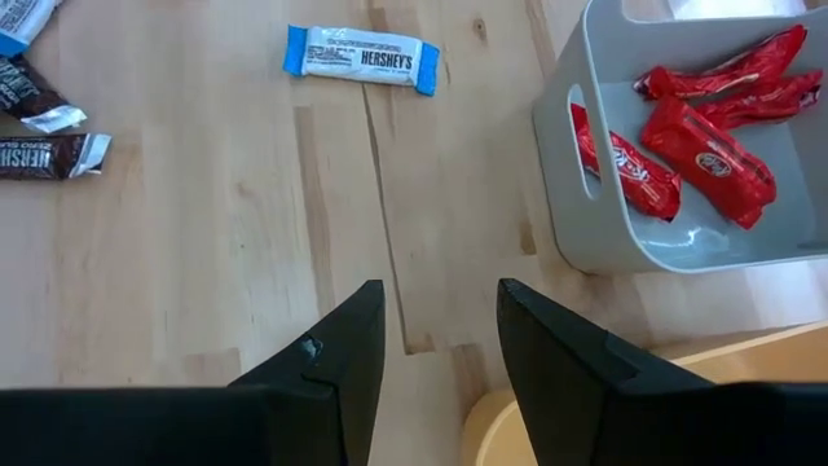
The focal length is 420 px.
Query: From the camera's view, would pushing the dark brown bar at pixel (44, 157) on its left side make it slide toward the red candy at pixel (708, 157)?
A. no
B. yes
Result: B
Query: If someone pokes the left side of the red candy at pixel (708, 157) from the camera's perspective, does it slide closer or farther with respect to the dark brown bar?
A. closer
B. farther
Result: B
